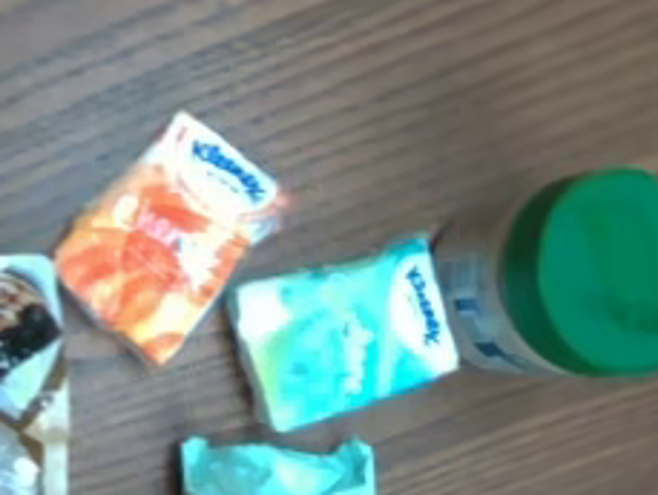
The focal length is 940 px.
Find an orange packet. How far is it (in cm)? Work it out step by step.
Location: (156, 243)
Opposite edges: (98, 320), (236, 151)
Apparent size = sqrt((236 - 98)^2 + (320 - 151)^2) = 218 px
Real size ≈ 7.3 cm
Depth = focal length * real size / apparent size = 940 * 7.3 / 218 = 31.5 cm
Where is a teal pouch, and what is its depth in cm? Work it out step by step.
Location: (343, 323)
Opposite edges: (244, 363), (443, 307)
Apparent size = sqrt((443 - 244)^2 + (363 - 307)^2) = 207 px
Real size ≈ 7.4 cm
Depth = focal length * real size / apparent size = 940 * 7.4 / 207 = 33.6 cm
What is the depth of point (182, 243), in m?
0.31
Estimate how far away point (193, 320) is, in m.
0.31
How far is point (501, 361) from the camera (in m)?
0.33
